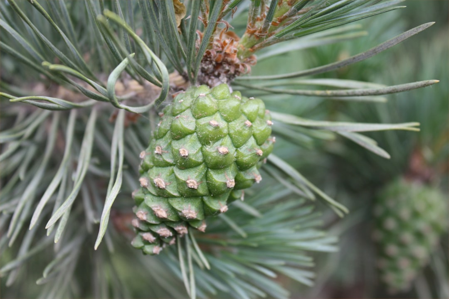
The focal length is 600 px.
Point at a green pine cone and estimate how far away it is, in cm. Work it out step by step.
Position in the image: (198, 162)
Edges: (137, 246), (245, 97)
Size in pixels = √((245 - 137)² + (246 - 97)²) = 184 px
Actual size ≈ 4.3 cm
Depth = focal length × actual size / size in pixels = 600 × 4.3 / 184 = 14.0 cm
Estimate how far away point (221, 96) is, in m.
0.138
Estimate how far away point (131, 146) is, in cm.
17.0
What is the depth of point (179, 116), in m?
0.137
